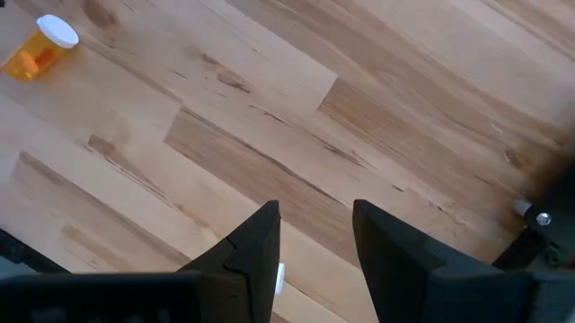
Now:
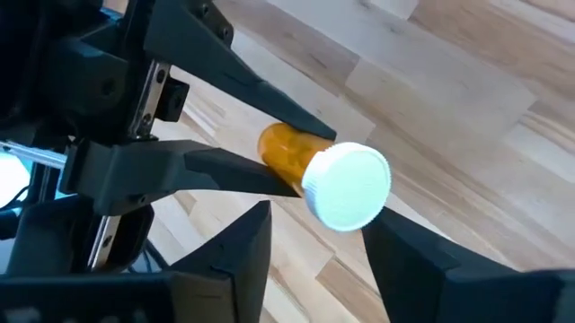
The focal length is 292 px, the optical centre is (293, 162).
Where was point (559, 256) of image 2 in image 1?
[396, 47]
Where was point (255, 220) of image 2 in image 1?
on the gripper
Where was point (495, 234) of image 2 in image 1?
[345, 37]
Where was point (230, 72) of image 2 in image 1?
out of view
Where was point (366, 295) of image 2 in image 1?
[224, 144]
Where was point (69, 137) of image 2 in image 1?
out of view
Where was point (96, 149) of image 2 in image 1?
out of view
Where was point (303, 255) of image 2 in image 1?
[144, 115]
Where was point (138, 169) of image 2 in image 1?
out of view
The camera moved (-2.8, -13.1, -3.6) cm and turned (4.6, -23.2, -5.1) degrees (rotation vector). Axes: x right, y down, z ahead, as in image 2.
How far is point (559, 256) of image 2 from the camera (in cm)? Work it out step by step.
Same point in image 1: (396, 47)
Lens distortion: small
With the camera's turn undone = (396, 47) rotated by (-4.6, 23.2, 5.1) degrees = (568, 63)
Shift in y = 63 - 256 = -193 px
Pixels from centre = 63 - 162 = -99 px
Depth = (focal length · move down - pixels from centre · move ahead) / shift = (292 · (-13.1) - (-99) · (-3.6)) / (-193) = (-3825.2 - 356.4) / (-193) = -4181.6 / (-193) = 21.7 cm
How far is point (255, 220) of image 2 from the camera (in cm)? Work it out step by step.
Same point in image 1: it moves with the camera, so can't triangulate
Depth by eye ≈ 8.6 cm
